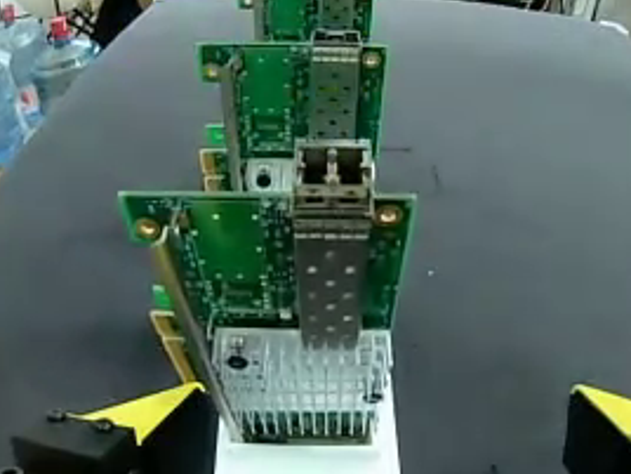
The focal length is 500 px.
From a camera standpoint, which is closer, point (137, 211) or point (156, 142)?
point (137, 211)

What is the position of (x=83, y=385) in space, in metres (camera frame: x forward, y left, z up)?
(0.229, 0.122, -0.077)

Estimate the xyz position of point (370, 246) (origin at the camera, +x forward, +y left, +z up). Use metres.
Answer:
(0.112, -0.013, -0.002)

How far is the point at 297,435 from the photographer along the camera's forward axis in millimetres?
170

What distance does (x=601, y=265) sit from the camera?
0.282 m

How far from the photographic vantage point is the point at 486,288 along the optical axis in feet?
0.895

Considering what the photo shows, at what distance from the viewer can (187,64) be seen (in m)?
0.471

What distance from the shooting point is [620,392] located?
218 millimetres

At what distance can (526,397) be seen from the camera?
22.3 centimetres

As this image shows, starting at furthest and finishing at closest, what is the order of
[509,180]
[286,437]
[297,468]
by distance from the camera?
[509,180] > [297,468] > [286,437]

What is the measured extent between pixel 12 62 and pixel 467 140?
1.803 m

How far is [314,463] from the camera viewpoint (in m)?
0.201

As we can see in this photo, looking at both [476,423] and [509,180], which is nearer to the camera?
[476,423]

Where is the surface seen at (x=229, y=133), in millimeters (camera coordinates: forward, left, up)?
(177, 32, 37)

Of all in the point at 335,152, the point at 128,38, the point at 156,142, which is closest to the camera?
the point at 335,152

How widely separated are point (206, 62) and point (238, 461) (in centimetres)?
16.3

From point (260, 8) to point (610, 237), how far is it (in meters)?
0.269

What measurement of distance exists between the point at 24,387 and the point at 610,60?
0.667 metres

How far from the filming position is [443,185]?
33.8 centimetres

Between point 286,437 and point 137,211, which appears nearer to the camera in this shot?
point 137,211

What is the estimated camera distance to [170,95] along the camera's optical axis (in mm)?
427

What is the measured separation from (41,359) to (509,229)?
0.296m

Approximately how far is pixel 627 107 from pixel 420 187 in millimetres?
284
